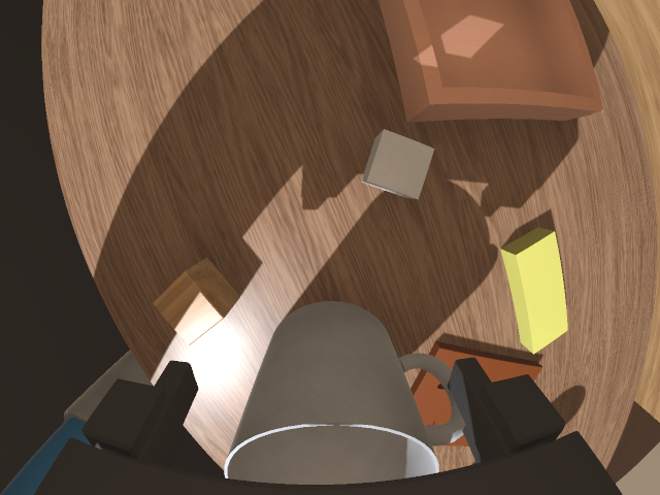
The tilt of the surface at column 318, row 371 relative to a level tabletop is 90 degrees.
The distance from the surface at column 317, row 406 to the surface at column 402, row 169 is 115 mm.
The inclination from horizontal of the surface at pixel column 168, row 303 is 0 degrees.
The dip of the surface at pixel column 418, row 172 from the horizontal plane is 0 degrees.
